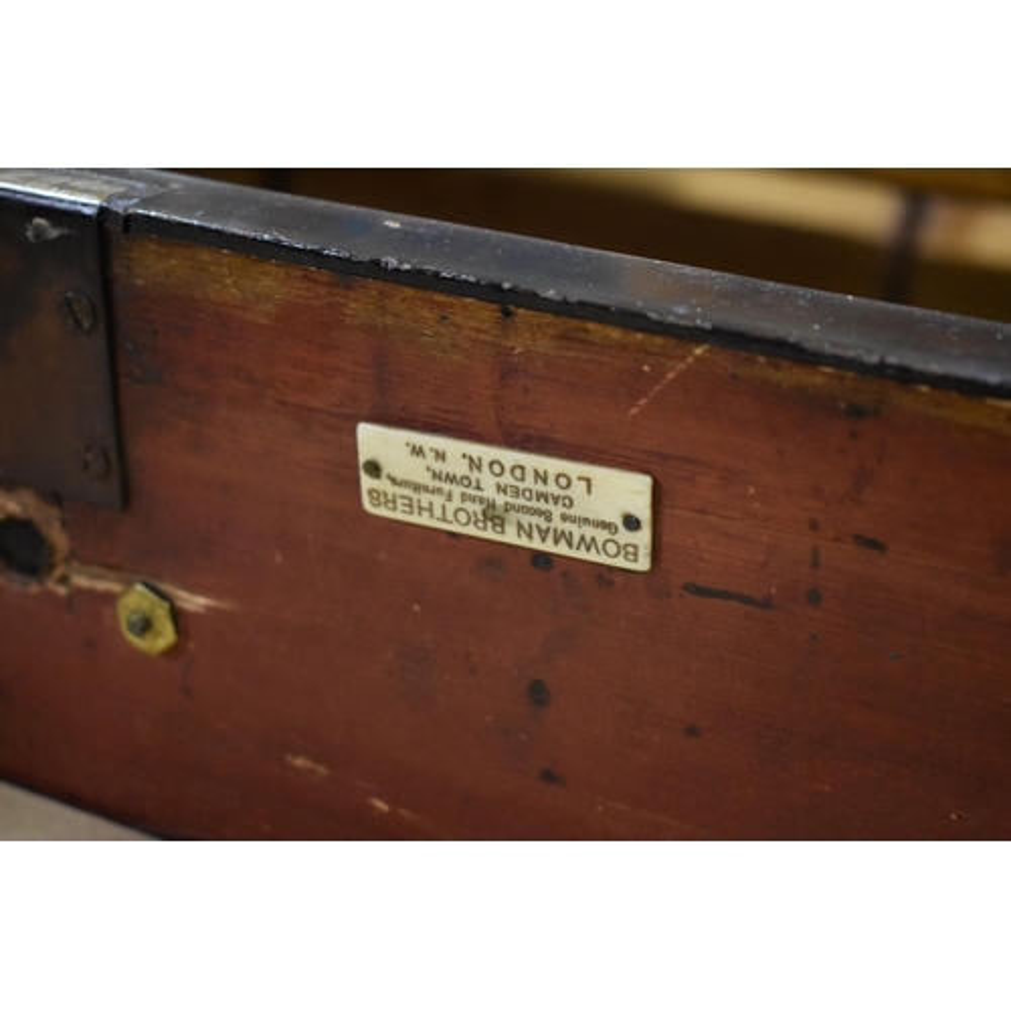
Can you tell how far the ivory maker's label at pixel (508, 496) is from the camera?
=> 36.7 centimetres or so.
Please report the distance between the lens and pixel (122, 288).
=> Maybe 37.7 centimetres.
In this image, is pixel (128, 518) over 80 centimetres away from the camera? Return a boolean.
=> false
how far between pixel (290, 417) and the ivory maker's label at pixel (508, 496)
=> ~4.0 centimetres
